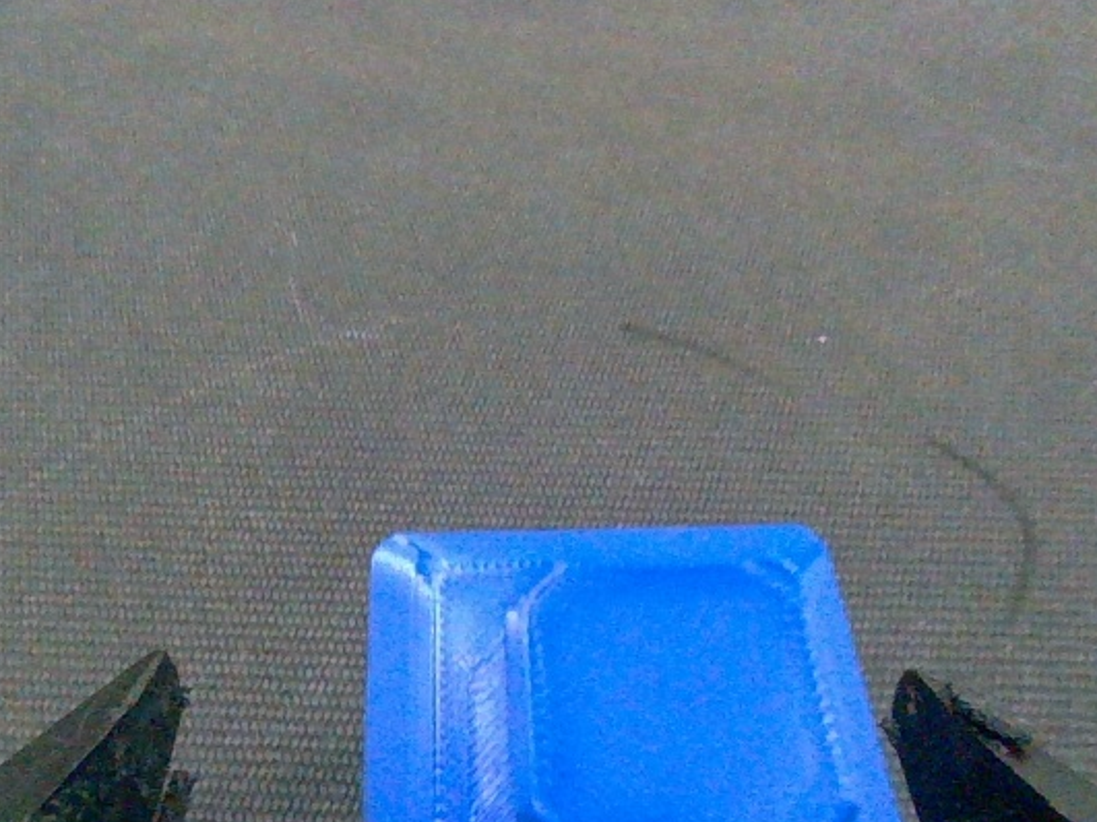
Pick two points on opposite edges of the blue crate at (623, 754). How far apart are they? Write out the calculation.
Actual size ≈ 4.2 cm
Opposite edges: (366, 754), (881, 754)
Apparent size = 881 - 366 = 515 px
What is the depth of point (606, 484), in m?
0.16
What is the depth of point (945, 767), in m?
0.09
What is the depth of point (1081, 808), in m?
0.07
